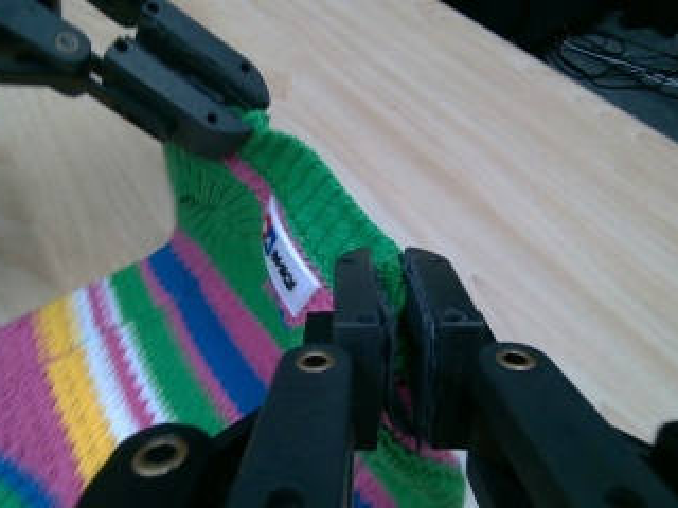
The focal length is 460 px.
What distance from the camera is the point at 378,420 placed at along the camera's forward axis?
0.254ft

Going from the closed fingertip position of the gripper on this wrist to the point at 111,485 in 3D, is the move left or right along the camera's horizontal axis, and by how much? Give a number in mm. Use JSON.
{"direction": "left", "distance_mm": 37}

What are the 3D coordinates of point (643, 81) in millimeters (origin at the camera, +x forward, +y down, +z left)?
(1403, -540, -951)

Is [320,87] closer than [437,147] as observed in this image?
No

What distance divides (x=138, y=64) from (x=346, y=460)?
0.374 ft

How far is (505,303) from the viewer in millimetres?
214

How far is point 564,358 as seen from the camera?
198mm

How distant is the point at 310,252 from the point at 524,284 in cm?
13.8

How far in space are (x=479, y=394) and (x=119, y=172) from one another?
0.810 feet

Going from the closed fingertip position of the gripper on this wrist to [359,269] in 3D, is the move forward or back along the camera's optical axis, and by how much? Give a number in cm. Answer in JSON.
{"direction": "back", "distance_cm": 1.8}

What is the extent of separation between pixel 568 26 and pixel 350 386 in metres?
1.86

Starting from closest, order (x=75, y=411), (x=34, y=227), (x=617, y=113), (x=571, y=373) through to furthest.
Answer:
1. (x=75, y=411)
2. (x=571, y=373)
3. (x=34, y=227)
4. (x=617, y=113)

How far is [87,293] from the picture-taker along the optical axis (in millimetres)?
209

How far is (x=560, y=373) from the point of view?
6.4cm

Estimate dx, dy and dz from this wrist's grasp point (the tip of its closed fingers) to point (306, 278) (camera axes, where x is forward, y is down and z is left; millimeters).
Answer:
(6, 0, 20)

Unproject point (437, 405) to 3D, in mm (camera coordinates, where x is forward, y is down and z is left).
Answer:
(76, 25, -16)

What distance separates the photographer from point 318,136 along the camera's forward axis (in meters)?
0.28

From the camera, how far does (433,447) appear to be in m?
0.08

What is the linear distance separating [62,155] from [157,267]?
0.11 metres

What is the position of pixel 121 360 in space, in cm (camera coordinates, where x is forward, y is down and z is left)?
(18.6, 4.3, 8.7)

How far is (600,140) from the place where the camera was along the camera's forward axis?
28.7 cm

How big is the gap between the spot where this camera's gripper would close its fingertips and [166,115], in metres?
0.08

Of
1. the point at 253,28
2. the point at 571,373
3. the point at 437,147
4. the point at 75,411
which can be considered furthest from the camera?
the point at 253,28

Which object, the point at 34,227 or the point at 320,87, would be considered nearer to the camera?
the point at 34,227

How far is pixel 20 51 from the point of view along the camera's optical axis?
11.5cm
